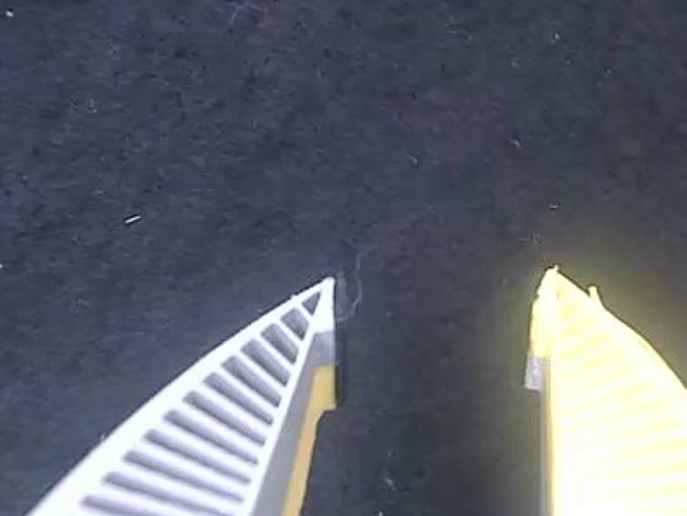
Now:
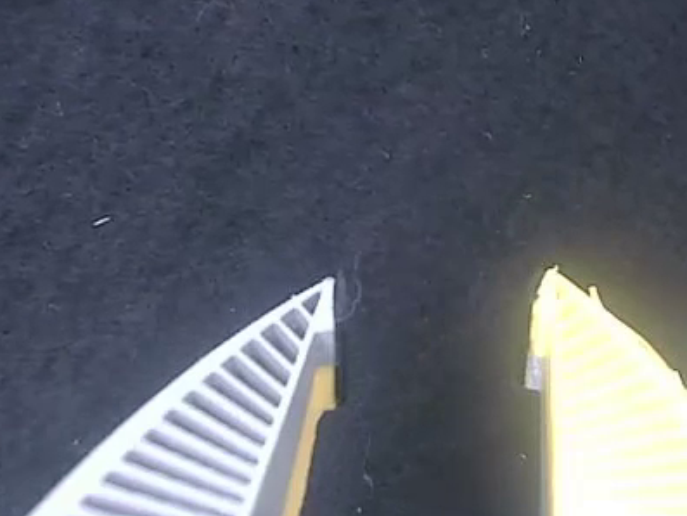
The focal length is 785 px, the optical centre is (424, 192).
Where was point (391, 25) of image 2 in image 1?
[422, 31]
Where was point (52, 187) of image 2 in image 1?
[85, 184]
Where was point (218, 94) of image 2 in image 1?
[250, 95]
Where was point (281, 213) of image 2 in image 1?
[309, 215]
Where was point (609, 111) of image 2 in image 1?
[637, 123]
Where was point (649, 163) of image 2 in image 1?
[676, 175]
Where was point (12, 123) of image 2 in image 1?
[47, 119]
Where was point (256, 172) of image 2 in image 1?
[286, 174]
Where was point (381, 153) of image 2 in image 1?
[409, 158]
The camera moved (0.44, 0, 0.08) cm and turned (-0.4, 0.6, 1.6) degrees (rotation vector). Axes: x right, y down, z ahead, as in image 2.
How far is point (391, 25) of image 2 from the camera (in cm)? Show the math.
In image 1: (422, 31)
Lens distortion: small
Corrected for the turn = (422, 31) rotated by (0.4, -0.6, -1.6) degrees = (409, 25)
Parallax in x = 409 − 391 = 18 px
Pixels from centre = 409 − 424 = -15 px
Depth = (focal length × move right − pixels from centre × move ahead) / parallax = (785 × 0.44 − (-15) × 0.08) / 18 = (345.4 − (-1.2)) / 18 = 346.6 / 18 = 19.3 cm
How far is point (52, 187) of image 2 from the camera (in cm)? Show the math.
In image 1: (85, 184)
Lens distortion: small
Corrected for the turn = (85, 184) rotated by (0.4, -0.6, -1.6) degrees = (75, 188)
Parallax in x = 75 − 52 = 23 px
Pixels from centre = 75 − 424 = -349 px
Depth = (focal length × move right − pixels from centre × move ahead) / parallax = (785 × 0.44 − (-349) × 0.08) / 23 = (345.4 − (-27.92)) / 23 = 373.32 / 23 = 16.2 cm
